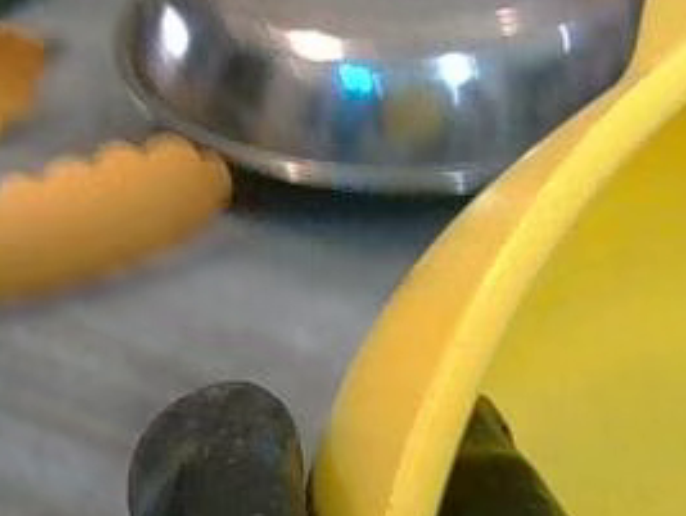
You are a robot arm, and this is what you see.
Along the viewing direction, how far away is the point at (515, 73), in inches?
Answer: Approximately 11.6 in
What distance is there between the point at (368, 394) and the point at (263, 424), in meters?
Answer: Approximately 0.008 m
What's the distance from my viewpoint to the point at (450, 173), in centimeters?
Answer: Approximately 28.8 cm
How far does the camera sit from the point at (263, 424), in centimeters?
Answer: Approximately 7.7 cm
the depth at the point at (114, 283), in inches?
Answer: Approximately 11.1 in
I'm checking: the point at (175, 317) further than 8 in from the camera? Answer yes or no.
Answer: Yes
